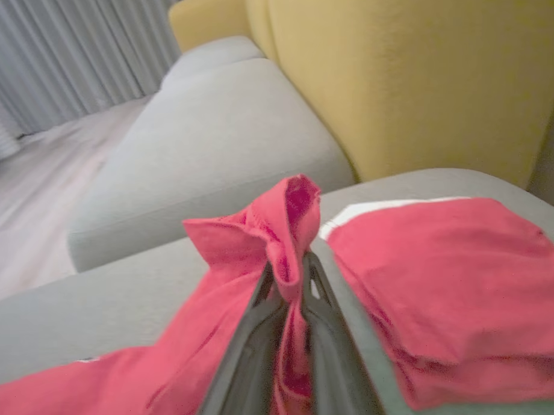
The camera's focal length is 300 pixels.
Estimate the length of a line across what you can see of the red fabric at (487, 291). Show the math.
Real size ≈ 14.2 cm
Opposite edges: (443, 202), (541, 398)
Apparent size = sqrt((541 - 443)^2 + (398 - 202)^2) = 219 px
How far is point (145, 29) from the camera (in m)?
2.820
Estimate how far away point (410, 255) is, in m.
0.199
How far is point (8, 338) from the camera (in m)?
0.287
